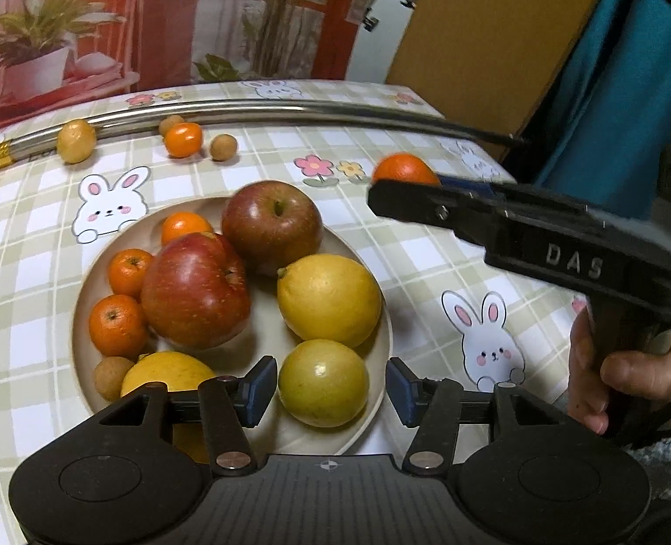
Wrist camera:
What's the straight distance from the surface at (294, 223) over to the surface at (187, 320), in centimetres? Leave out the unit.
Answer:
7.7
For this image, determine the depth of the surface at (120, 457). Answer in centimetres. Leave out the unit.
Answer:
5.0
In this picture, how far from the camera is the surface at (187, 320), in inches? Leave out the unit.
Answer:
5.2
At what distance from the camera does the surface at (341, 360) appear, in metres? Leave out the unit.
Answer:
0.136
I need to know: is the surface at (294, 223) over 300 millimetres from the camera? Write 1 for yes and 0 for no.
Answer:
0
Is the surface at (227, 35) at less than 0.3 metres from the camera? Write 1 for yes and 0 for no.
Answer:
0
